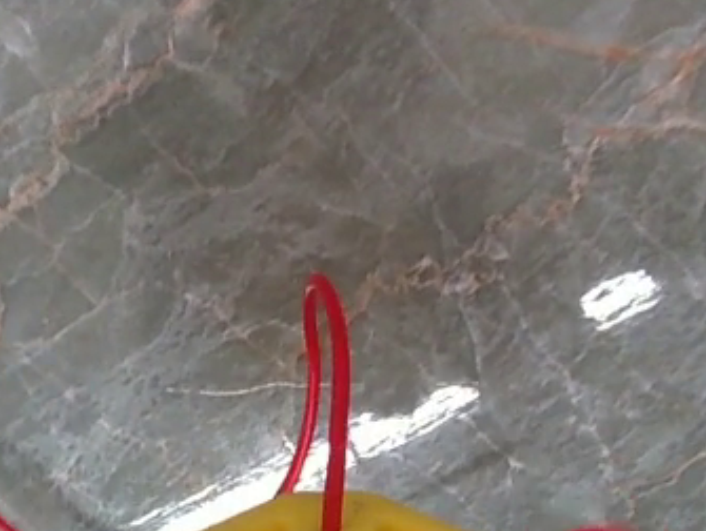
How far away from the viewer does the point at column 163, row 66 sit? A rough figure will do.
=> around 11 centimetres
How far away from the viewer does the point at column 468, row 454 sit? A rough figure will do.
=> around 13 centimetres
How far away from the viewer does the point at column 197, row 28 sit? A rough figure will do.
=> around 11 centimetres
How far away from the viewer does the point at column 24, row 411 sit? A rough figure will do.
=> around 12 centimetres
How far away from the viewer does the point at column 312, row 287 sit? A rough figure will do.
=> around 12 centimetres
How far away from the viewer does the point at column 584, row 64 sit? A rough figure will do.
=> around 11 centimetres
